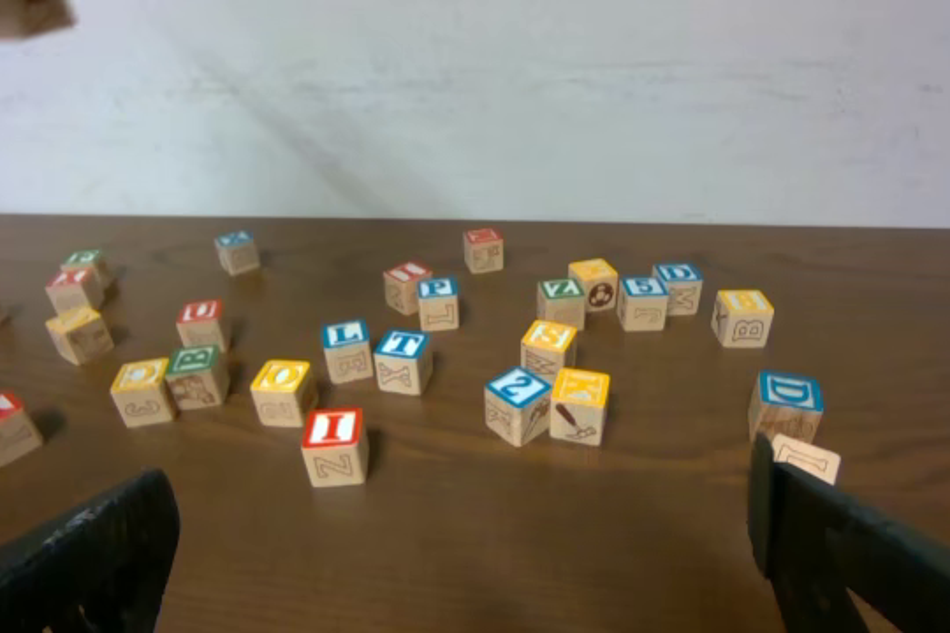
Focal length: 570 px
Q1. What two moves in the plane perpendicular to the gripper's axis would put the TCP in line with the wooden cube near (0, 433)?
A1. left 27.1 cm, down 13.1 cm

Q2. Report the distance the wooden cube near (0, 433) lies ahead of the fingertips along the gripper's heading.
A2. 19.9 cm

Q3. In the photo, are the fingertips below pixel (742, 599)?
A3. no

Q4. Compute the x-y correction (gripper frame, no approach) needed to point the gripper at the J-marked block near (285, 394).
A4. left 10.5 cm, down 11.4 cm

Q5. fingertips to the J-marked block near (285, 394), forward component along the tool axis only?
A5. 21.8 cm

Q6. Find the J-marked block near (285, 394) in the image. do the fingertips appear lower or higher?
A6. lower

